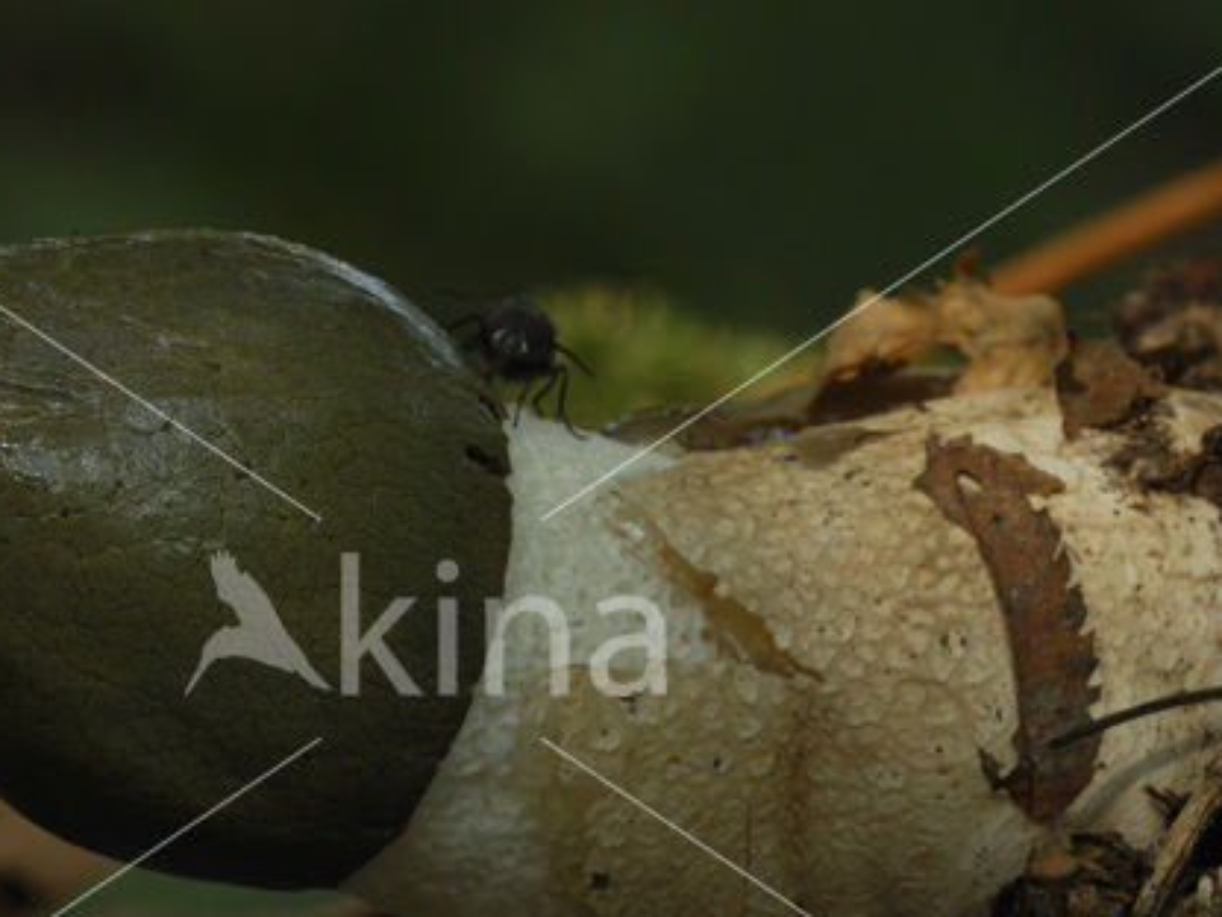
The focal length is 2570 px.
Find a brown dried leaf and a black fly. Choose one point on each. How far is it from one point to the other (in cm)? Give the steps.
Brown dried leaf: pixel (1026, 612), depth ≈ 14.9 cm
Black fly: pixel (521, 351), depth ≈ 15.4 cm
Offset in the image plane ≈ 3.3 cm
Depth offset = 15.4 - 14.9 = 0.5 cm
Total distance = sqrt(offset in the image plane^2 + depth offset^2) = sqrt(3.3^2 + 0.5^2) = 3.3 cm
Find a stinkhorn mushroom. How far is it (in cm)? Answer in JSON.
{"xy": [497, 633], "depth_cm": 14.5}
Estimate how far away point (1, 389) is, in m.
0.14
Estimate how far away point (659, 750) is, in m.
0.15
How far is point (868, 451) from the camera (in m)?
0.15
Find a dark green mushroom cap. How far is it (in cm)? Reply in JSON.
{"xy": [130, 515], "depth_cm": 13.4}
